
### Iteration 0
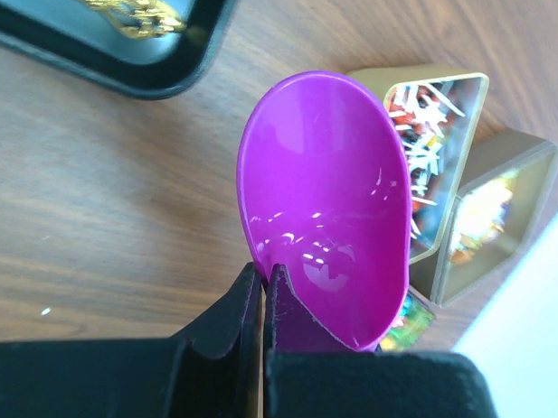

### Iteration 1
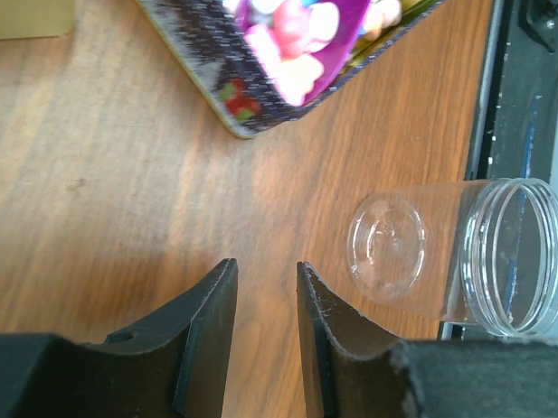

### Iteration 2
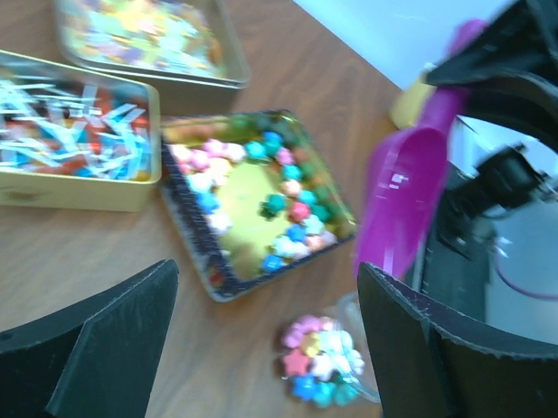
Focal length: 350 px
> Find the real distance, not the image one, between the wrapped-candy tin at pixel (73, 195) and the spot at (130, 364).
roughly 8.8 inches
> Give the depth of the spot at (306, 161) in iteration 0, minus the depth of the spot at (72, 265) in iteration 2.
-5.6 inches
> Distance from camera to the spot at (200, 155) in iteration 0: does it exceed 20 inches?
no
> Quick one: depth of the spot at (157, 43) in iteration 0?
roughly 8.0 inches
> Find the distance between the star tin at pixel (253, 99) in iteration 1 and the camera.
roughly 6.2 inches
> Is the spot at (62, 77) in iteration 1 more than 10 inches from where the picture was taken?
no
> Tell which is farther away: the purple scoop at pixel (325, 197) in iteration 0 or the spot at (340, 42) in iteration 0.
the spot at (340, 42) in iteration 0
